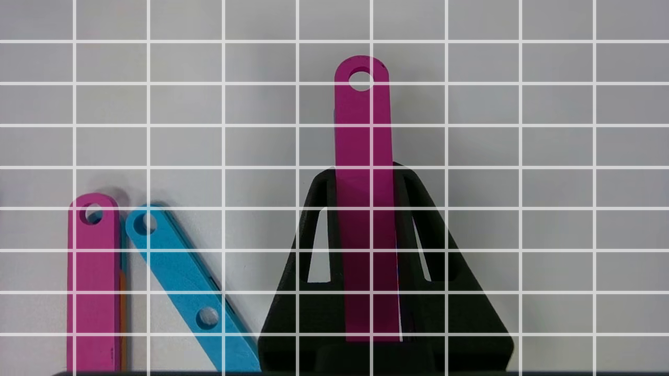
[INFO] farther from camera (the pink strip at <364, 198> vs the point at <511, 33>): The point at <511, 33>.
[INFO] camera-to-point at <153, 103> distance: 16 centimeters.
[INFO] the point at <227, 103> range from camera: 17 centimeters.
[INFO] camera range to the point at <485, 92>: 18 centimeters.
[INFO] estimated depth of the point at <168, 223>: 15 centimeters.
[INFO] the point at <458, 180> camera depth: 17 centimeters.
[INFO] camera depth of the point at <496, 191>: 17 centimeters.
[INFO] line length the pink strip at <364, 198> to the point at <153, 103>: 12 centimeters.
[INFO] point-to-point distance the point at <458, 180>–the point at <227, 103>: 12 centimeters.
